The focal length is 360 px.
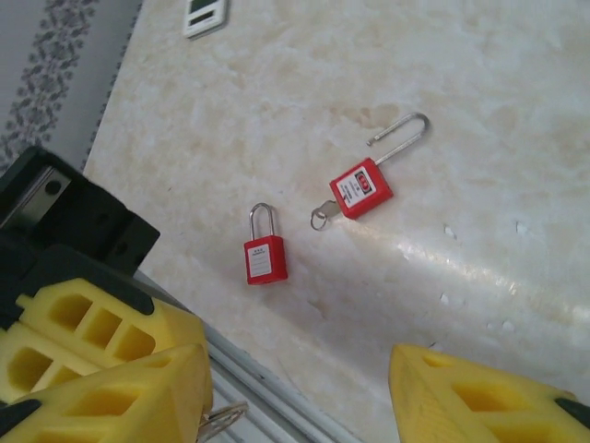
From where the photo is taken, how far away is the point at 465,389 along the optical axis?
0.233ft

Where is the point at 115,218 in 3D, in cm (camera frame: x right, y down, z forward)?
(-7.9, -0.3, 15.8)

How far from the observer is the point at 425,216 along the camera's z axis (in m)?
0.310

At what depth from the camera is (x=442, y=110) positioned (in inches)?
12.46

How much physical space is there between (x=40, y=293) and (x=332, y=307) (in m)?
0.265

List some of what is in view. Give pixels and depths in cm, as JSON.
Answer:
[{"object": "closed red padlock", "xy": [265, 254], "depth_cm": 37.2}]

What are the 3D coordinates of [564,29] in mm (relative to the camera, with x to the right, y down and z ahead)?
(206, -150, 275)

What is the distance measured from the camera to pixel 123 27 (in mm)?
694

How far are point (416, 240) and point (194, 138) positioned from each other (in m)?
0.328

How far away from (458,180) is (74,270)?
0.282 meters

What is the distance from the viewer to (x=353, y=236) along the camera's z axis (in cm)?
34.3

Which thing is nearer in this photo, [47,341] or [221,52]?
[47,341]

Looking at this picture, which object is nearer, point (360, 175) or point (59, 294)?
point (59, 294)

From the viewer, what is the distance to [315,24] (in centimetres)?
40.9

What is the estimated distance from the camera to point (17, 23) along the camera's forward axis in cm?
57.7

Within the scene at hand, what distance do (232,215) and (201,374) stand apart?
34.9cm

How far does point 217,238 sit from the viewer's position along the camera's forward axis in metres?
0.439

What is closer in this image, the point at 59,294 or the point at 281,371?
the point at 59,294
